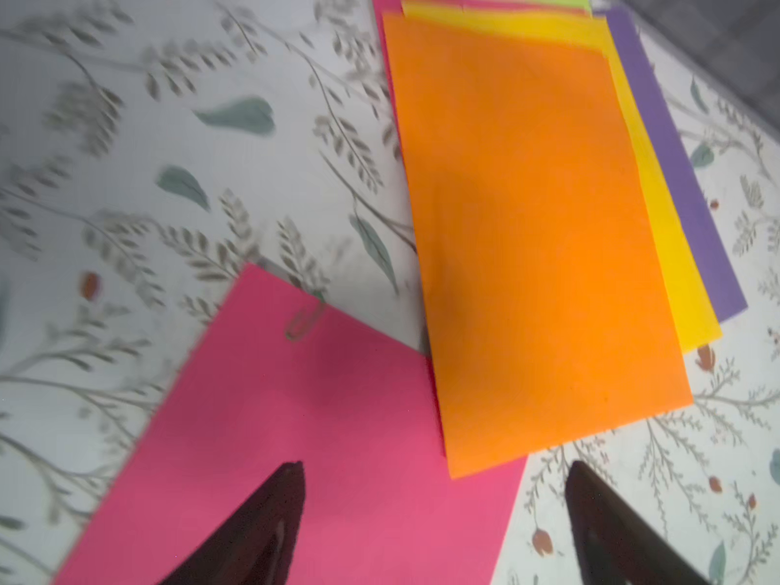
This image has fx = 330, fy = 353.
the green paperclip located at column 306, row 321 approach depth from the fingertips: 2.3 in
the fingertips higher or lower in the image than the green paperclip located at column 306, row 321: lower
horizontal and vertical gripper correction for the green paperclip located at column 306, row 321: 2.1 in left, 0.5 in up
